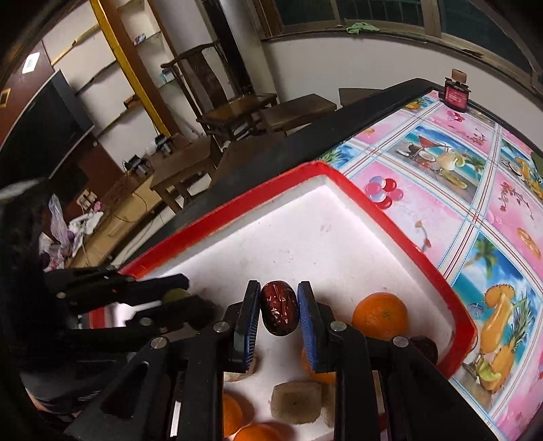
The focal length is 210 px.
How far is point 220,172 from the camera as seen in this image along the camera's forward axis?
2.486 feet

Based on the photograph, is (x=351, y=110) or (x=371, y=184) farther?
(x=351, y=110)

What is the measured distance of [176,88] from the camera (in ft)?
4.213

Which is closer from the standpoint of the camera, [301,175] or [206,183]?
[301,175]

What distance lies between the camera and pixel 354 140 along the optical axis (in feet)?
0.809

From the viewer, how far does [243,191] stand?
0.236m

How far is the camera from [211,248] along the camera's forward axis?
0.643 ft

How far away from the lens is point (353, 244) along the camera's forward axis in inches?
6.45

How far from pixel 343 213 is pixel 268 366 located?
0.143 m

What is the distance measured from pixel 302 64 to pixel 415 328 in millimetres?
1793

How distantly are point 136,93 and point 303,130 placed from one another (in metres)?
1.729

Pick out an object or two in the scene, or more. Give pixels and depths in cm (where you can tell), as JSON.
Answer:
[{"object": "fruit-print cloth", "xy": [475, 190]}, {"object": "dark red date", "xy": [279, 307], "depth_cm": 10.8}]

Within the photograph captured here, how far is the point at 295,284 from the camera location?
0.157 m

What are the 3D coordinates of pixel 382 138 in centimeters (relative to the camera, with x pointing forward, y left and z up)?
(23.7, -14.3, 13.0)

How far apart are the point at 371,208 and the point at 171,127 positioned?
73.68 inches

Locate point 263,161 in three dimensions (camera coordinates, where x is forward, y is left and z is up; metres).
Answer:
(0.260, 0.018, 0.094)

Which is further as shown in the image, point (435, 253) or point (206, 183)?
point (206, 183)

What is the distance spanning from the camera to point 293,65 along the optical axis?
1.298 meters
